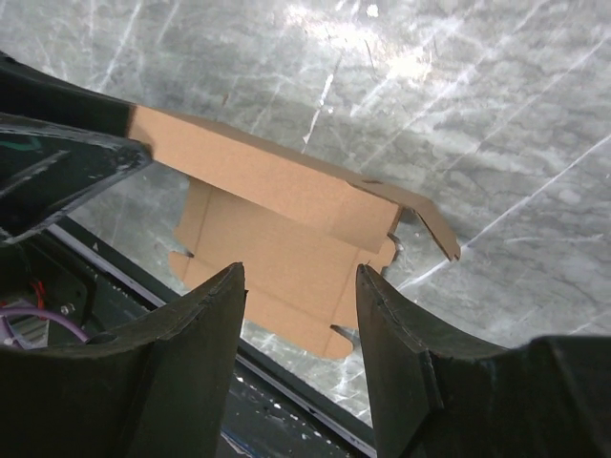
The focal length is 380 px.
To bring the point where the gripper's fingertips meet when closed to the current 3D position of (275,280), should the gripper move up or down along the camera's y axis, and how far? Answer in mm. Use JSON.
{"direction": "down", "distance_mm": 21}

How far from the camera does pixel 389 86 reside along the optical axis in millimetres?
224

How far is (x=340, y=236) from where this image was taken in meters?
0.17

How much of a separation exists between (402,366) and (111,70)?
0.34 metres

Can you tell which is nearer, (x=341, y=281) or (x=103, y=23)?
(x=341, y=281)

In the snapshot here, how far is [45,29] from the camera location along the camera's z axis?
1.066 feet

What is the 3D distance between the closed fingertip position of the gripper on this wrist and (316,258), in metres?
0.12

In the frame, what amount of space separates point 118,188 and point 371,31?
0.808 ft

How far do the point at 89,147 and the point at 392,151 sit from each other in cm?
16.8

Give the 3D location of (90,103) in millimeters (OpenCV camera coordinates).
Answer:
(-120, -67, 201)

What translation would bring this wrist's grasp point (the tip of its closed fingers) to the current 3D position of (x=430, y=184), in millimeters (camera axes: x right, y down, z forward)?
(76, -44, 77)

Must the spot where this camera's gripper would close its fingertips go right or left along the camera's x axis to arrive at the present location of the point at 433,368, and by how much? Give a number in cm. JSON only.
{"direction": "right", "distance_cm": 2.3}

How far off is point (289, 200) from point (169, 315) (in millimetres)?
92

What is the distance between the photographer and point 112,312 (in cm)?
36.6

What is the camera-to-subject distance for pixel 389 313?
0.10 m

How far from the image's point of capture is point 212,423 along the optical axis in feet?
0.34

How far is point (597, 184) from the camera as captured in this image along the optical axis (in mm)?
194

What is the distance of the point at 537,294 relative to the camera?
0.707ft

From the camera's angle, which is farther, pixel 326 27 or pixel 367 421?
pixel 367 421

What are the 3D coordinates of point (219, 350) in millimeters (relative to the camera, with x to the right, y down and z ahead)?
(-27, 36, 109)

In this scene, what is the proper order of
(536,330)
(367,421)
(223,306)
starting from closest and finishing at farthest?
(223,306) → (536,330) → (367,421)

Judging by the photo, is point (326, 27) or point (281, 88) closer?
point (326, 27)

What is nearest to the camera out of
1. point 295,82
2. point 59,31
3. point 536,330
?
point 536,330

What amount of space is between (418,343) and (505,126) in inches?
6.83

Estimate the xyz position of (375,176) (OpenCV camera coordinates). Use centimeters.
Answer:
(4.0, -3.2, 23.8)

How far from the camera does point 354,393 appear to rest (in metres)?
0.28

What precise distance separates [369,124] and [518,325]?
0.15 meters
